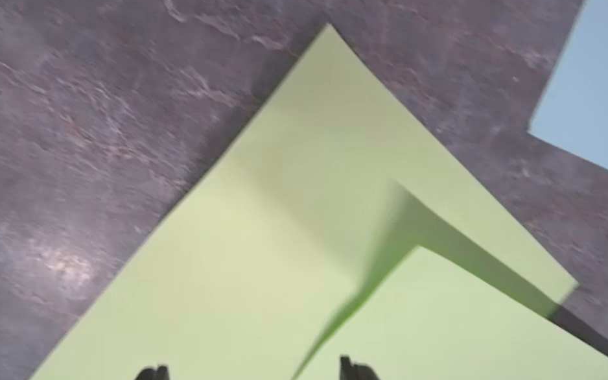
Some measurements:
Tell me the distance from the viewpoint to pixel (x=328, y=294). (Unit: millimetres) The camera is 176 mm from pixel (x=328, y=294).
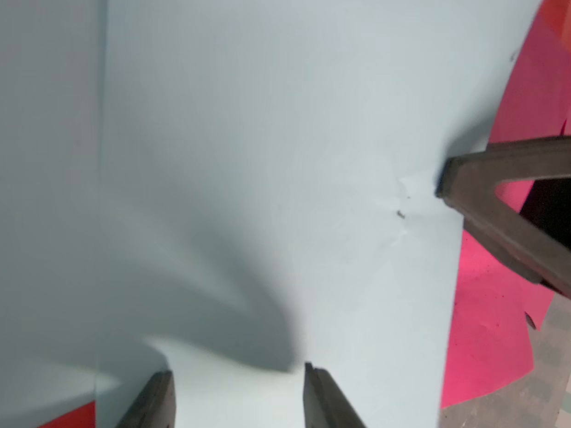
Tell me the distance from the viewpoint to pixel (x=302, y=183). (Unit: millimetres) The camera is 97 mm from pixel (x=302, y=183).
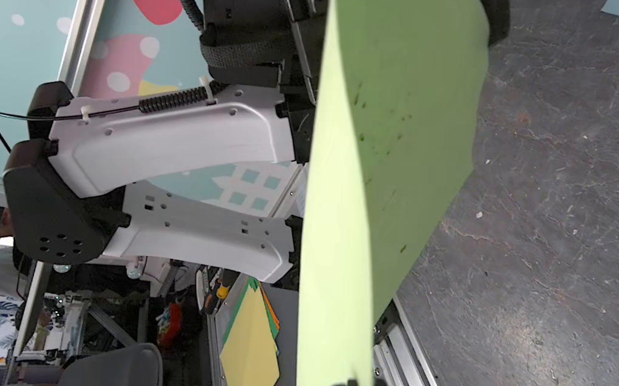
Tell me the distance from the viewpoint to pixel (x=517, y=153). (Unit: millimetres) The camera is 424 mm from pixel (x=517, y=153).
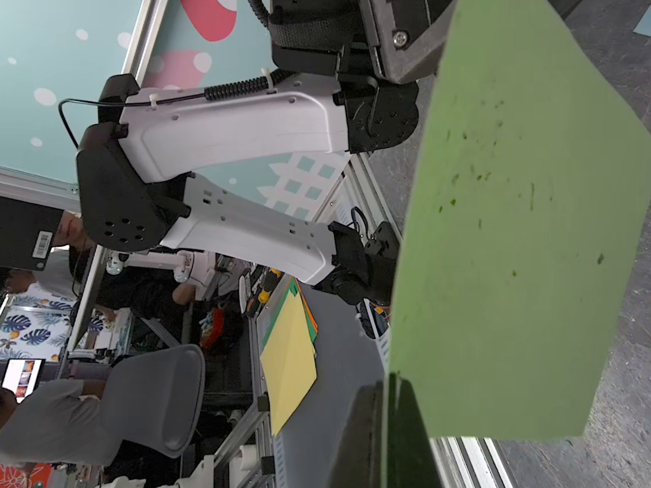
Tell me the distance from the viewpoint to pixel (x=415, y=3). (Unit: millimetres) The camera is 180 mm from pixel (x=415, y=3).
